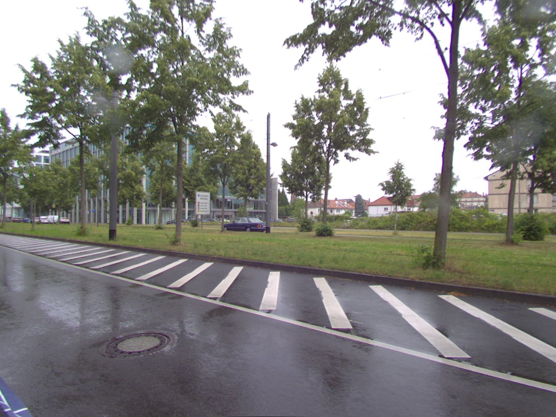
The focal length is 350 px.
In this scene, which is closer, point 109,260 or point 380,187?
point 109,260

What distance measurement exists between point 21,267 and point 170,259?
4.32 m

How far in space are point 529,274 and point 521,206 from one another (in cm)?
7236

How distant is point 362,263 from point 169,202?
52675 millimetres

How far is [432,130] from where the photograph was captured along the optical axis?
17095 mm

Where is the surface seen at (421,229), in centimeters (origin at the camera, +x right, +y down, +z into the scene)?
(1613, 228, 3958)

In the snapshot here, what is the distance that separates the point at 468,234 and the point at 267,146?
78.6ft

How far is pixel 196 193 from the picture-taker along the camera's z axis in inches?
1888

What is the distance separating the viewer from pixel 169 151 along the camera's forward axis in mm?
35684

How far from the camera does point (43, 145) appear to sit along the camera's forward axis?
20.1m

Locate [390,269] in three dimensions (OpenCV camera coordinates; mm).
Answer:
(2699, 1429, 8411)

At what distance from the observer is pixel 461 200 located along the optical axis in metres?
75.2

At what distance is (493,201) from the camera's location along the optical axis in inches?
2751

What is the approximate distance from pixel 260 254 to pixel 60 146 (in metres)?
17.0

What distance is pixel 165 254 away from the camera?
474 inches

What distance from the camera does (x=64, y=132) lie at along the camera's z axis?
17.6m

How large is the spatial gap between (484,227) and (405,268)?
34.0 meters

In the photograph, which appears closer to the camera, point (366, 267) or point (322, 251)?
point (366, 267)

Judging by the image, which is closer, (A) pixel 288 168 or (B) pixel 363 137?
(B) pixel 363 137

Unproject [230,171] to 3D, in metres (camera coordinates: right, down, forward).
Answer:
(-4.05, -3.04, 29.43)

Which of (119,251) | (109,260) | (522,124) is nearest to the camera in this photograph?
(109,260)

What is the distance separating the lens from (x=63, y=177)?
53.4 m

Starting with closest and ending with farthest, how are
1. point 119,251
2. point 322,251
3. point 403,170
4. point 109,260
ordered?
point 109,260 < point 322,251 < point 119,251 < point 403,170
